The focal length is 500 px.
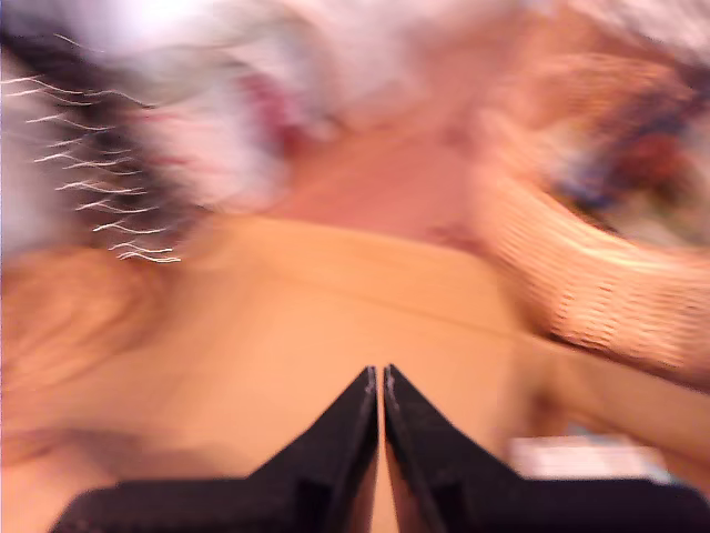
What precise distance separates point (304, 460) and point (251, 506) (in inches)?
1.24

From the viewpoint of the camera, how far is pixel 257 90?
49.7 cm

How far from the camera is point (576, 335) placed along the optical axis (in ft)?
1.136

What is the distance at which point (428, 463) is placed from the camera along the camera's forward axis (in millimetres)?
83

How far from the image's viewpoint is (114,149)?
0.461m

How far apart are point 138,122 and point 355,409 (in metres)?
0.445

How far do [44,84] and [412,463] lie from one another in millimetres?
469

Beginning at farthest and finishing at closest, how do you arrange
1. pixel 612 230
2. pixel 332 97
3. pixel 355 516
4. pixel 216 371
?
pixel 332 97 > pixel 216 371 > pixel 612 230 > pixel 355 516

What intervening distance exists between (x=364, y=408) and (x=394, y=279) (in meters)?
0.319

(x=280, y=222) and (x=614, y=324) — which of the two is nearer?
(x=614, y=324)

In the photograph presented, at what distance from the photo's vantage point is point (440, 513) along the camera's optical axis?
0.070m

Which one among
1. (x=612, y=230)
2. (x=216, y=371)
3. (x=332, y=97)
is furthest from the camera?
(x=332, y=97)

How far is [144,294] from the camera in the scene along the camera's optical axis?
17.14 inches

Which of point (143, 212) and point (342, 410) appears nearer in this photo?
point (342, 410)

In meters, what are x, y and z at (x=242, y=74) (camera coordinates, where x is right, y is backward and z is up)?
(-0.113, -0.476, 0.187)

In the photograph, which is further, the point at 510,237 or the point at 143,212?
the point at 143,212

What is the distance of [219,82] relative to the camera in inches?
18.17

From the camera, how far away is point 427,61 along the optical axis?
2.255 feet

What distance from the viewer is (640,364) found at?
12.88 inches

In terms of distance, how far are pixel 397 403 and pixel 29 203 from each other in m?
0.461

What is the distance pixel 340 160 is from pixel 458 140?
0.135 m

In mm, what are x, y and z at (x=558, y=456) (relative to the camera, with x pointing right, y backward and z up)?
(125, -322, -118)

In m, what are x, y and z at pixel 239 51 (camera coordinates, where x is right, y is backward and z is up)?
(-0.121, -0.493, 0.216)
